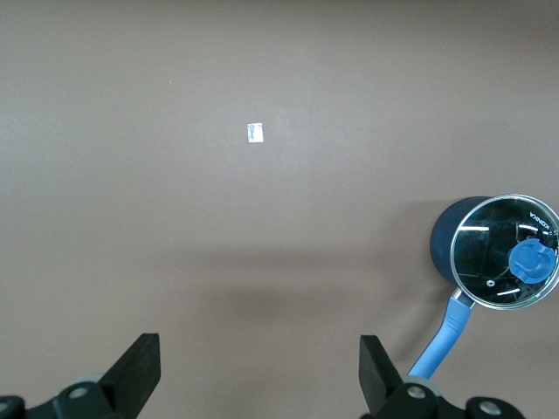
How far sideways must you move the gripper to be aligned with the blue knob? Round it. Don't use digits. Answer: Right: thirteen inches
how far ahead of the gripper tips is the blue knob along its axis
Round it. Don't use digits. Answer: Eleven inches
